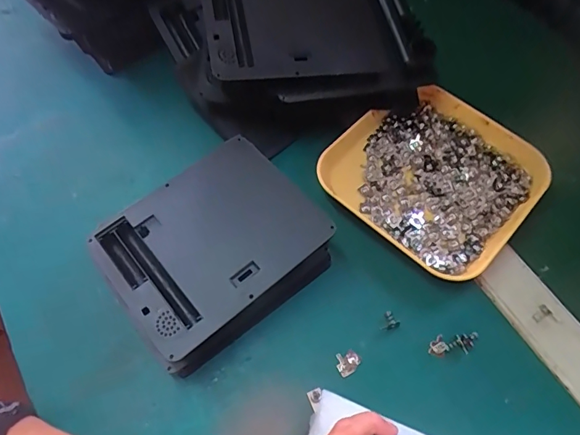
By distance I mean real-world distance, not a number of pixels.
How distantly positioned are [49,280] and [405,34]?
1.115 feet

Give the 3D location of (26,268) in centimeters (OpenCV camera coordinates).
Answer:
(-20.5, 4.0, 35.5)

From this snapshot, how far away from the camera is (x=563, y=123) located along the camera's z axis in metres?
0.413

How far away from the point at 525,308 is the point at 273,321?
0.176 m

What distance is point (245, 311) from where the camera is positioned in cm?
28.5

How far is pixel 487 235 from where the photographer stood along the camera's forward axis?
34.0cm

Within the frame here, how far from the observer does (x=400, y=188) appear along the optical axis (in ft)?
1.184

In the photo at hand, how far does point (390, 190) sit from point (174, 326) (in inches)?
7.58

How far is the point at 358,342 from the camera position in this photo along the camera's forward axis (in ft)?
1.017

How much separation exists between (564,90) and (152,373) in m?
0.434

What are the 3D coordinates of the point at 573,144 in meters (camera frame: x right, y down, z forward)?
(0.248, -0.063, 0.399)

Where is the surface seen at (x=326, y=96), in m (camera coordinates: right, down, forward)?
(0.028, -0.093, 0.352)

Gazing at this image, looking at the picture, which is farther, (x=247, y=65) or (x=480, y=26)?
(x=480, y=26)

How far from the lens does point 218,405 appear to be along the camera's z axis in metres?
0.298

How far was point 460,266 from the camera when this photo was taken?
0.329 metres

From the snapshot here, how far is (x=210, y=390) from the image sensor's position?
301mm

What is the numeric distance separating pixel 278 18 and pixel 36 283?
0.277 meters

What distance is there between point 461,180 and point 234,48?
20.3 centimetres

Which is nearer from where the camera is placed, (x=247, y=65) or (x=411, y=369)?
(x=411, y=369)

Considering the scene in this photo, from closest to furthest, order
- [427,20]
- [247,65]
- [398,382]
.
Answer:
[398,382]
[247,65]
[427,20]

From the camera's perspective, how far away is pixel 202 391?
0.301m

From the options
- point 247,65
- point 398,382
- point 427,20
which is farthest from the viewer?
point 427,20
